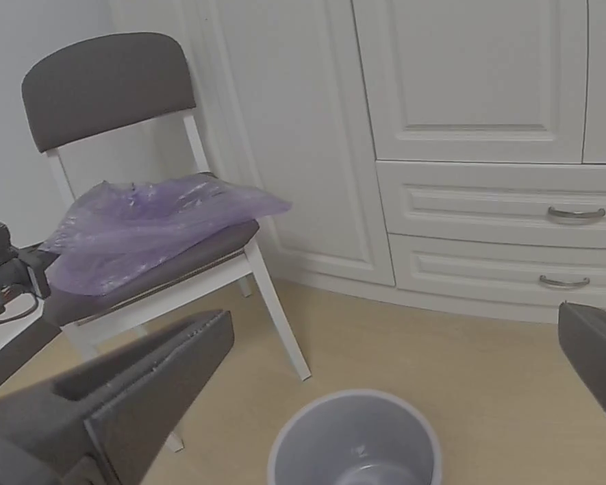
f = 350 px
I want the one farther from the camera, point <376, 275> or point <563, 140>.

Point <376, 275>

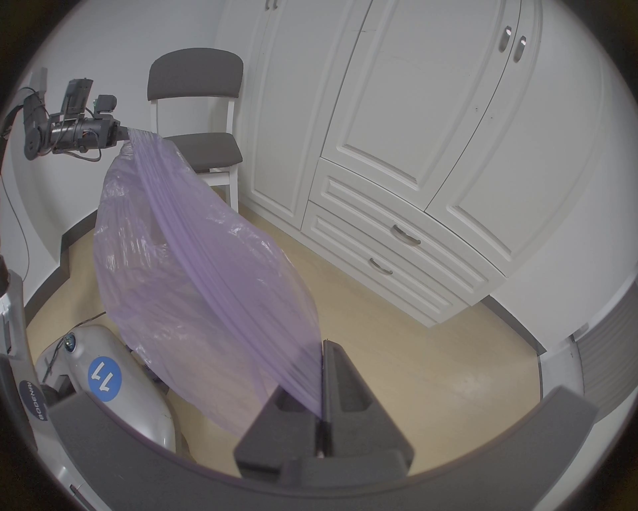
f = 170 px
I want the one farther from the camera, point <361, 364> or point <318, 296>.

Point <318, 296>

